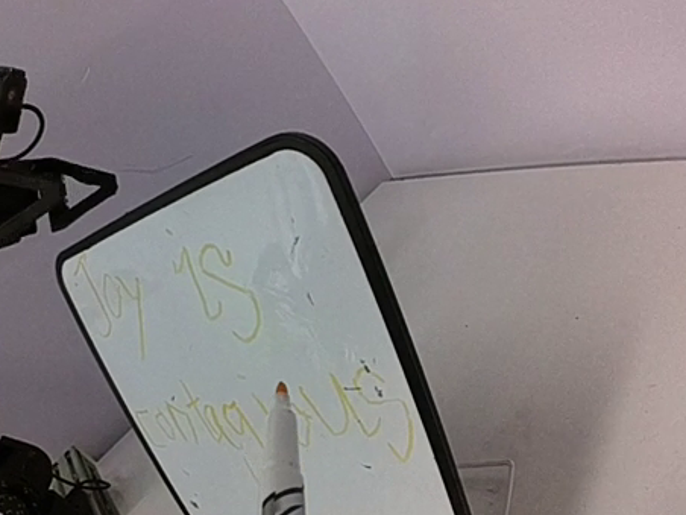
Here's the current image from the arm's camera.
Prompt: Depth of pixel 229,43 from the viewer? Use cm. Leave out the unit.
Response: 82

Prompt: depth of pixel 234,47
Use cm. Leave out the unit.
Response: 83

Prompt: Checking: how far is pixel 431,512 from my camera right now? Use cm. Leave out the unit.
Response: 21

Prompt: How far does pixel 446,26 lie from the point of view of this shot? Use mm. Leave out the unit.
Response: 702

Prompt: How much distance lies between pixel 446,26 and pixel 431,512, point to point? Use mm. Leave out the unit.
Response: 674

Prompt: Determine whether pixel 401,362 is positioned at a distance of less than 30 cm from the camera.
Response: Yep

